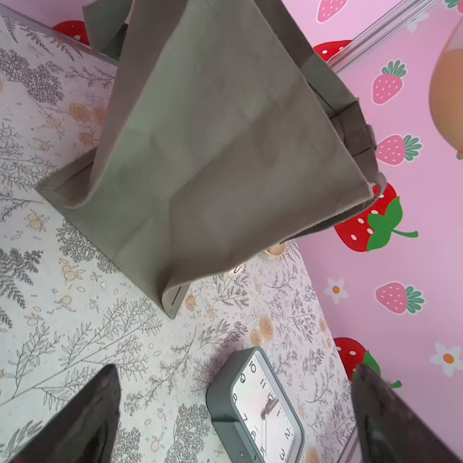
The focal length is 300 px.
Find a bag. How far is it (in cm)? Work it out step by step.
Location: (230, 163)
Opposite edges: (94, 3), (271, 245)
Span in pixels = √((271 - 94)² + (245 - 3)²) = 300 px
Actual span ≈ 26.6 cm
Distance from the camera = focal length · actual span / span in pixels = 300 · 26.6 / 300 = 26.6 cm
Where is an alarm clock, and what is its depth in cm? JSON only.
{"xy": [254, 419], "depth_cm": 38.0}
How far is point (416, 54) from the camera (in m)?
0.666
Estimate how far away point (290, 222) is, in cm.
26.7
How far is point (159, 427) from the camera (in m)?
0.317
